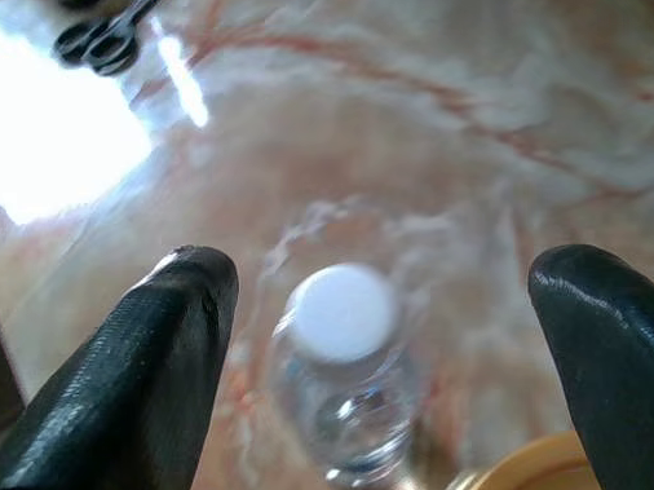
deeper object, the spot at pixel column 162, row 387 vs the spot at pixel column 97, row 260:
the spot at pixel column 97, row 260
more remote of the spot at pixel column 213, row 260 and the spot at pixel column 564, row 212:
the spot at pixel column 564, row 212
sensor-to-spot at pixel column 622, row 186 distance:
31cm
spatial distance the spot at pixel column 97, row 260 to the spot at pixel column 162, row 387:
27cm
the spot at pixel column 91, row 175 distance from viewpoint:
35cm
